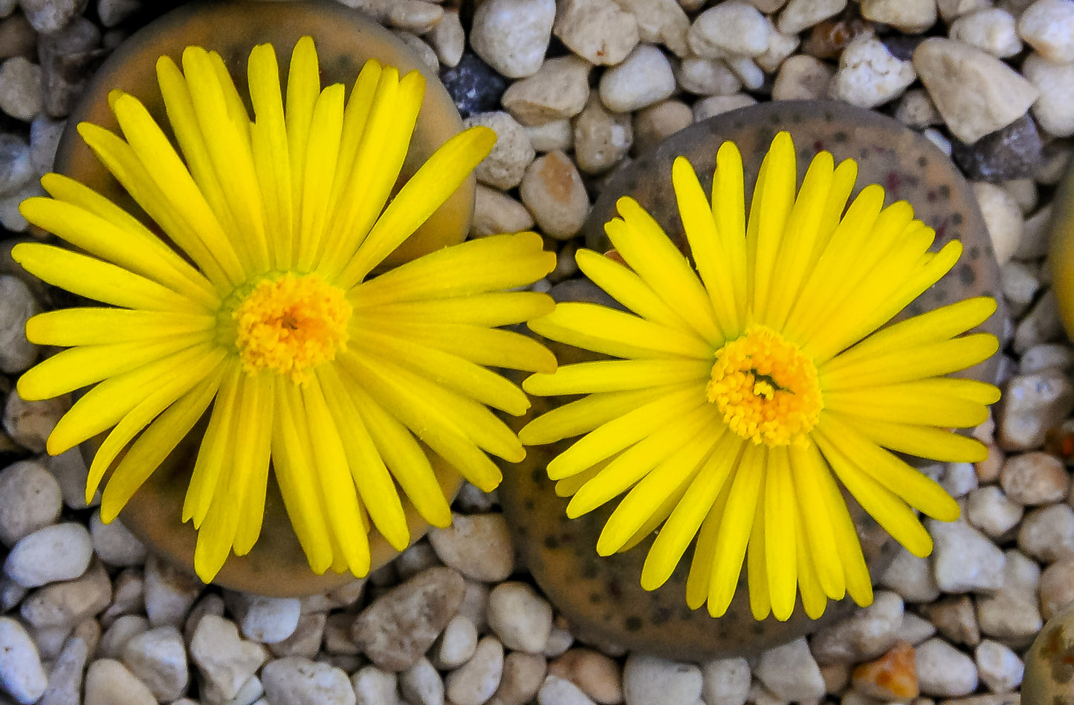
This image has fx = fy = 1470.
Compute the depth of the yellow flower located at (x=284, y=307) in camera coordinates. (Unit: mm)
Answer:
86mm
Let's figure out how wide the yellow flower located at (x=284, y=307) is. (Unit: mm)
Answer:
33mm
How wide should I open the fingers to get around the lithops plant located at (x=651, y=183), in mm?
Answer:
33mm
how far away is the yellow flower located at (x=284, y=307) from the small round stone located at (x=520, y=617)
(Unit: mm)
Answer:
34mm
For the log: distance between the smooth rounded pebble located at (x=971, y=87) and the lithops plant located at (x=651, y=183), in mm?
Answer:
25mm
